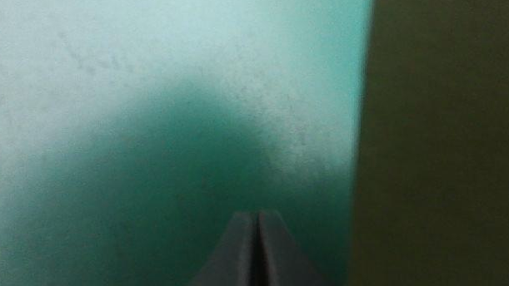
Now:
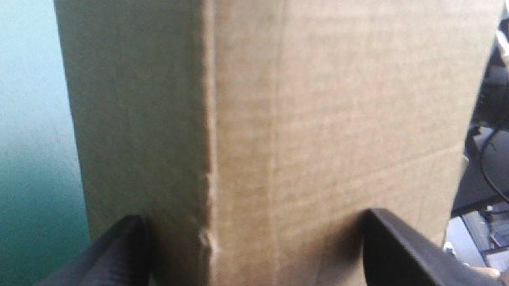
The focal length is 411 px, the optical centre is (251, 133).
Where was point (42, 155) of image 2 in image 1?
[230, 73]
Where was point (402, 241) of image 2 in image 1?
on the gripper
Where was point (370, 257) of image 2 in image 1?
on the gripper
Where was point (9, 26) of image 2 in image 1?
out of view
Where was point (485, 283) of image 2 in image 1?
on the gripper
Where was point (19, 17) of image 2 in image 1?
out of view
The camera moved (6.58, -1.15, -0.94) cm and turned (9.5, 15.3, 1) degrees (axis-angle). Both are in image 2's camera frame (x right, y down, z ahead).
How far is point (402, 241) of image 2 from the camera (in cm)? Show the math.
Match in image 1: it moves with the camera, so can't triangulate
Depth by eye ≈ 9.5 cm
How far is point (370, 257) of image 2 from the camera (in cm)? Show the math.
Match in image 1: it moves with the camera, so can't triangulate
Depth by eye ≈ 11.3 cm
